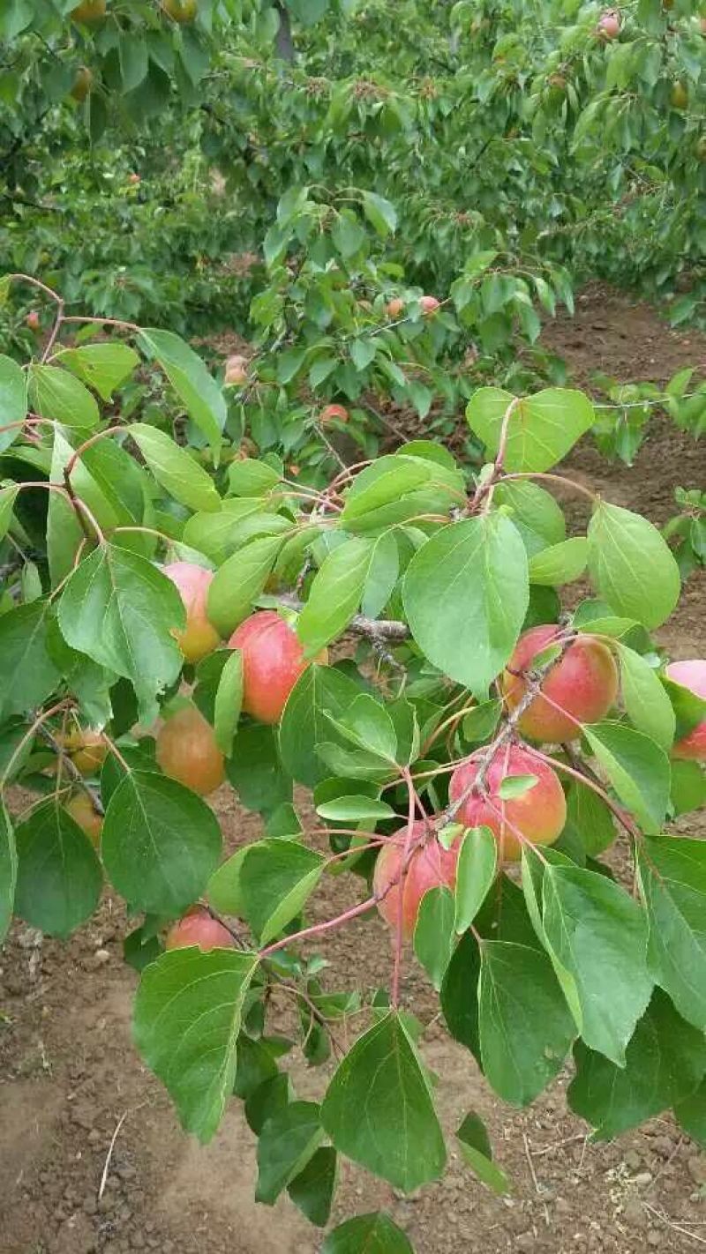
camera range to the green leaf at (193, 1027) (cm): 61.1
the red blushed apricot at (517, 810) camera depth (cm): 63.5
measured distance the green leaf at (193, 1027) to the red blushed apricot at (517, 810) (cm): 14.7
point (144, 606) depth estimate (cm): 63.4
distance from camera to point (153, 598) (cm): 63.6
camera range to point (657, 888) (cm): 61.5
